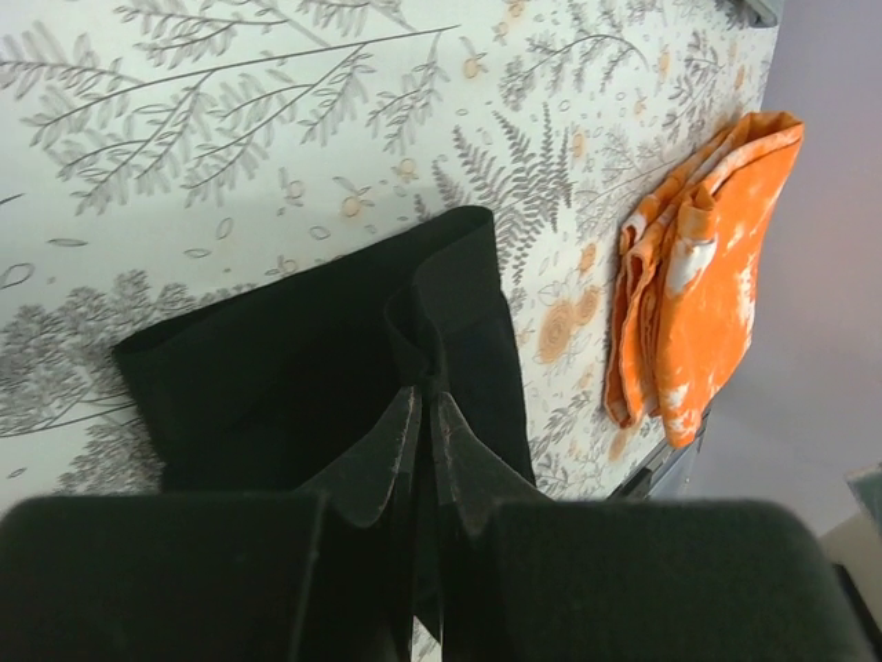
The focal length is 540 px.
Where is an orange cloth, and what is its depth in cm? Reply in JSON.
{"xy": [691, 242], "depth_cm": 37.2}
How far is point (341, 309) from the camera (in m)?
0.221
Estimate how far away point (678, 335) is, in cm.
41.6
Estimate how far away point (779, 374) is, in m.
0.666
